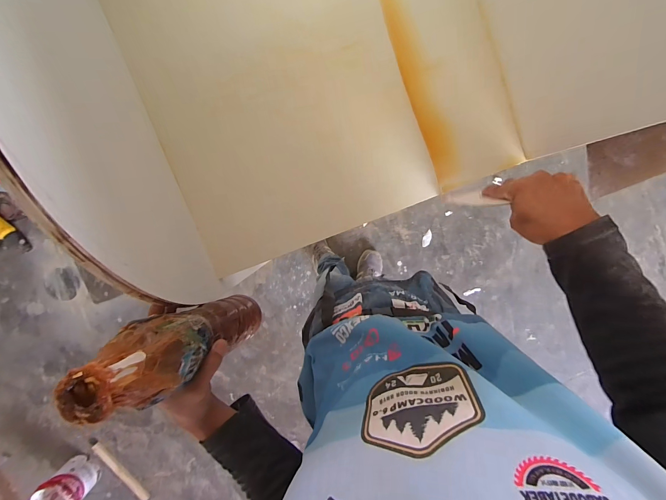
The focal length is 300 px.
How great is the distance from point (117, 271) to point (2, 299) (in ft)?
5.329

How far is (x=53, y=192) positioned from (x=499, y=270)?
1.501 metres

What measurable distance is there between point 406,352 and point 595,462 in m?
0.181

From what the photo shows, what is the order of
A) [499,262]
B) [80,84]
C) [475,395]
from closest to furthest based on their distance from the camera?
1. [475,395]
2. [80,84]
3. [499,262]

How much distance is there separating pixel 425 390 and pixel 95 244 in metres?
0.349

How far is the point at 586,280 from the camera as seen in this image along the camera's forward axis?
337 millimetres

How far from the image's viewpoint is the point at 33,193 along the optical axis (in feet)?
0.786

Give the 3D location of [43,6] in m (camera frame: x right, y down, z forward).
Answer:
(-0.323, -0.271, 0.337)

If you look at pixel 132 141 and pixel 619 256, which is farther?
pixel 132 141

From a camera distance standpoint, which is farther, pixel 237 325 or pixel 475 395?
pixel 237 325

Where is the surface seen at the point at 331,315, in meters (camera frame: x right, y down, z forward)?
(-0.002, 0.116, 0.540)

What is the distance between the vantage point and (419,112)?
0.486 meters

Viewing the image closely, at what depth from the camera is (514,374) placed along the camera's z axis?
317 mm

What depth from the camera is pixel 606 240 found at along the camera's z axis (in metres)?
0.322

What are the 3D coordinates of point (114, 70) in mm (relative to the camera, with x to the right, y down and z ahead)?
(-308, -253, 427)

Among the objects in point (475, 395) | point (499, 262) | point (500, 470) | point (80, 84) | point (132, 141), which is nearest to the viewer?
point (500, 470)

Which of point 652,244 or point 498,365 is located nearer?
point 498,365

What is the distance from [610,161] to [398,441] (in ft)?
1.897

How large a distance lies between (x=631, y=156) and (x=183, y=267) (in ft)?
2.470

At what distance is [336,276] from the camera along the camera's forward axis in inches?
30.93

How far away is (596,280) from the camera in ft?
1.077

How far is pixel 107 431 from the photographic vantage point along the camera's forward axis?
145.5cm

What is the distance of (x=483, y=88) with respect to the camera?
0.488m
